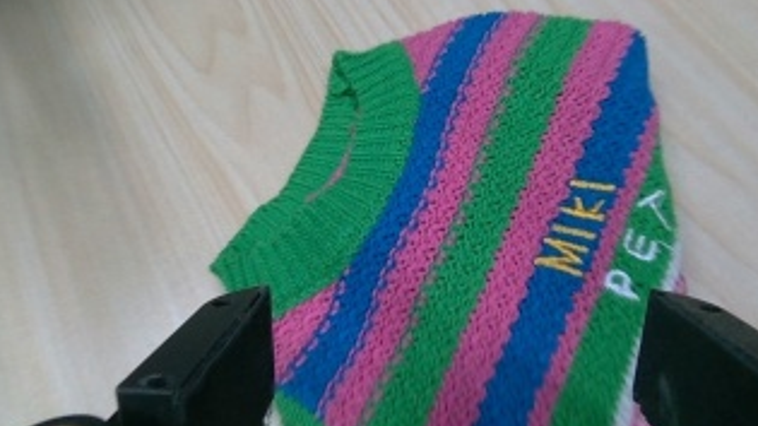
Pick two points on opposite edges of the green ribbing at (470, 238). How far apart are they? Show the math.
Real span ~ 1.4 cm
Edges: (455, 232), (497, 249)
Span in pixels = sqrt((497 - 455)**2 + (249 - 232)**2) = 45 px
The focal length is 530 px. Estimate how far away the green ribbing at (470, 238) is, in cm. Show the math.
Distance = focal length * real span / span in pixels = 530 * 1.4 / 45 = 16.5 cm
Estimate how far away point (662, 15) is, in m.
0.202
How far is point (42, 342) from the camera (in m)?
0.185
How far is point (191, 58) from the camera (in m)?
0.222
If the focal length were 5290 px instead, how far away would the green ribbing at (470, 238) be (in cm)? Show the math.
Distance = focal length * real span / span in pixels = 5290 * 1.4 / 45 = 164.6 cm
